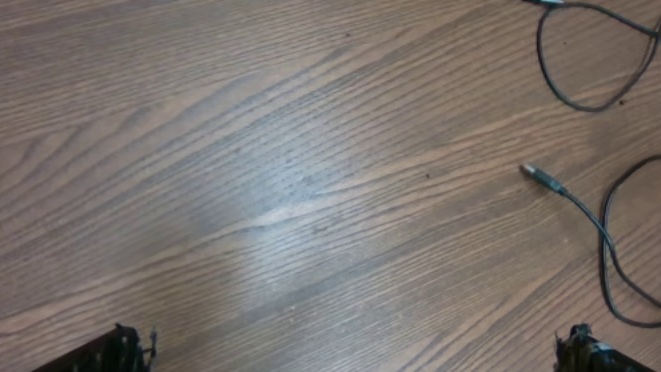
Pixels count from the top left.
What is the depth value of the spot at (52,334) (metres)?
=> 0.336 m
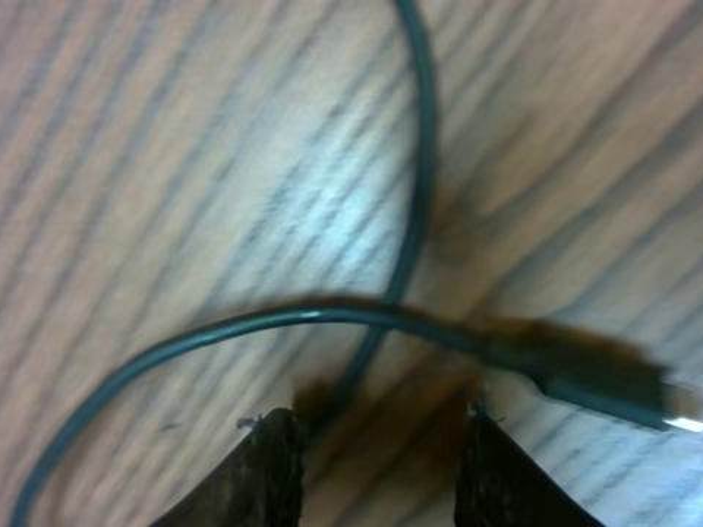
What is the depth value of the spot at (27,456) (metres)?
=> 0.119 m
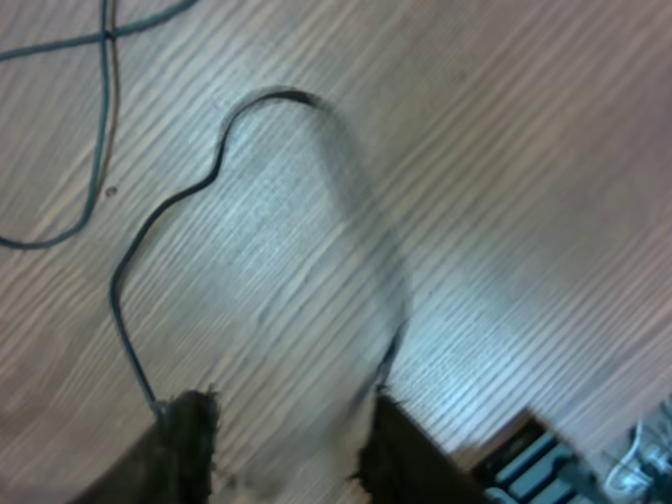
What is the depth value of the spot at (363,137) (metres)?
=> 0.299 m
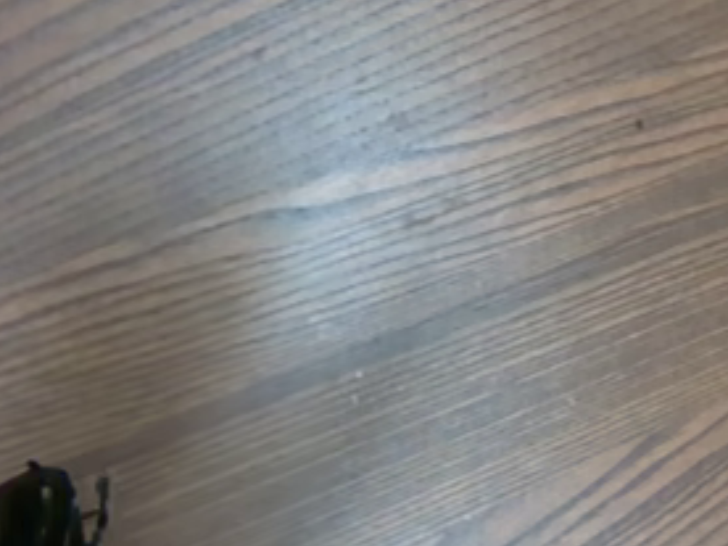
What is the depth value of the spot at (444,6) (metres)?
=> 0.381 m
